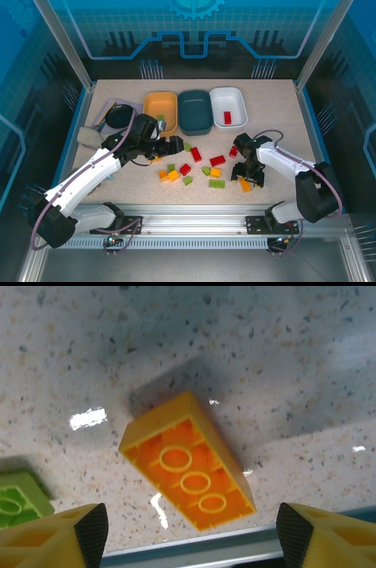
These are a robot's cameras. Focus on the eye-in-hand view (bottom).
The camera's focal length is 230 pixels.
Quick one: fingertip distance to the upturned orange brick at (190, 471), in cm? Something like 1.8 cm.
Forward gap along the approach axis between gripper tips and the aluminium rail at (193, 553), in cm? Approx. 5.9 cm.
